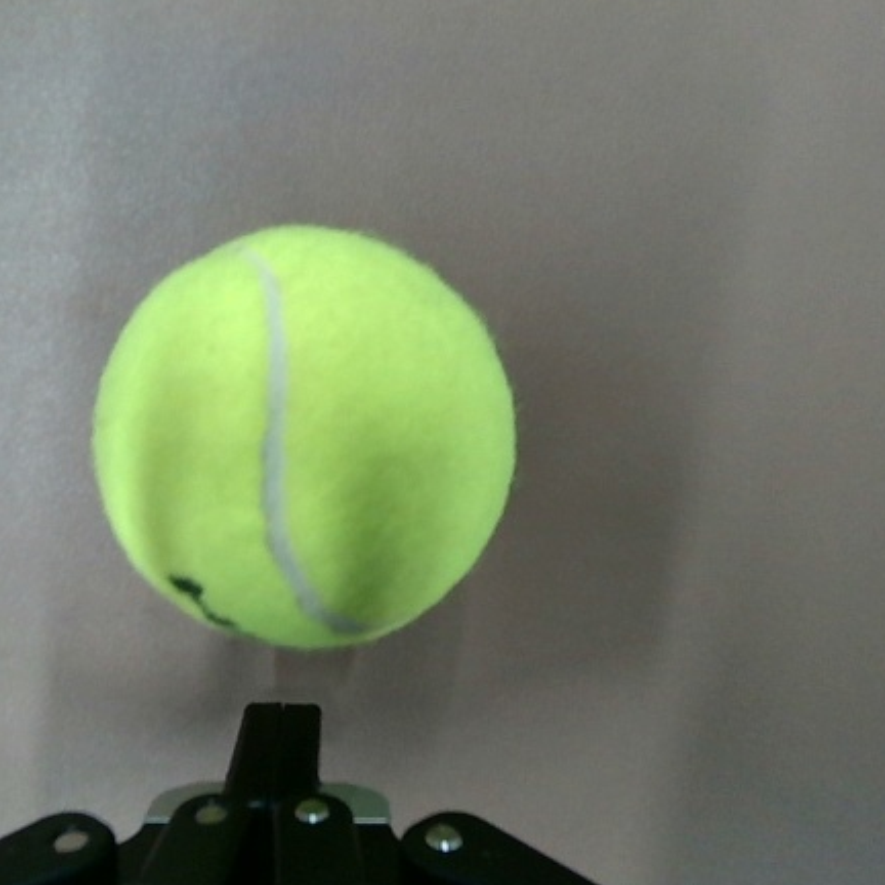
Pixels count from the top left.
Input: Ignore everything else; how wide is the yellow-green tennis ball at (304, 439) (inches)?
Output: About 2.5 in, judging by the image.
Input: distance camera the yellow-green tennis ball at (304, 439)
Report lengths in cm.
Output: Roughly 10.8 cm.
